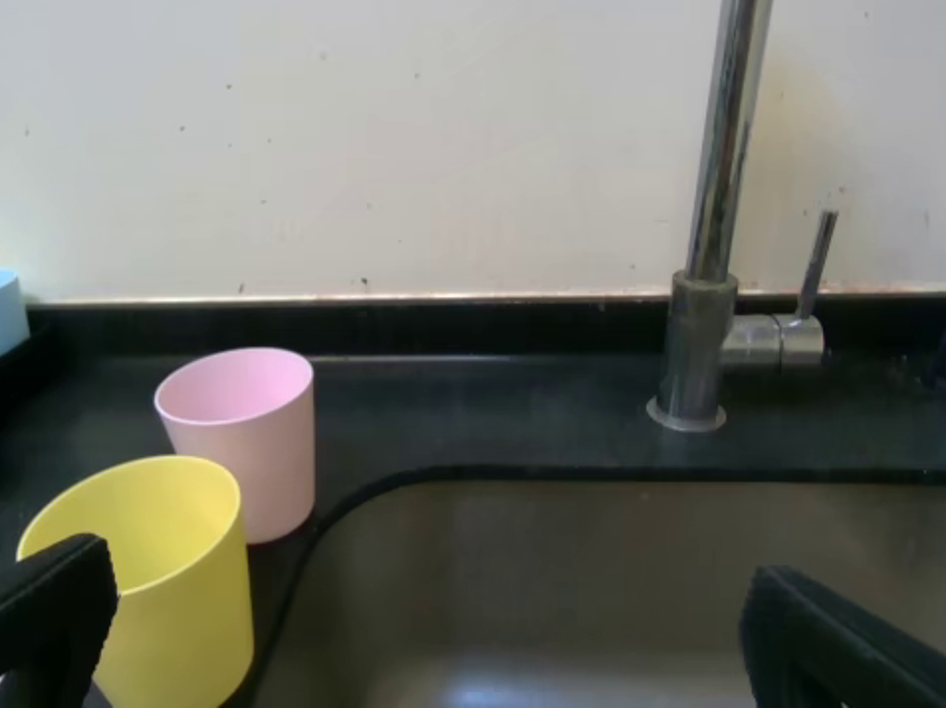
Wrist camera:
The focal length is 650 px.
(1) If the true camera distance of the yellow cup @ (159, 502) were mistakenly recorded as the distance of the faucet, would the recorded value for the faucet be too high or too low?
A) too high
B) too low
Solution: B)
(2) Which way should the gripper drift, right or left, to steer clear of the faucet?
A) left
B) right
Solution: A)
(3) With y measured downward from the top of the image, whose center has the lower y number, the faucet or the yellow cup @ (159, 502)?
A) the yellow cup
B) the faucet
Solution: B)
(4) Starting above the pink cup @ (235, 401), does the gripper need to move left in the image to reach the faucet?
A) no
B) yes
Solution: A)
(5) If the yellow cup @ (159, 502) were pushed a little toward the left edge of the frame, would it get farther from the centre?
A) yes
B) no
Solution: A)
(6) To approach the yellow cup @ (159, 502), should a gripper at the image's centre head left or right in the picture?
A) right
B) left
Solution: B)
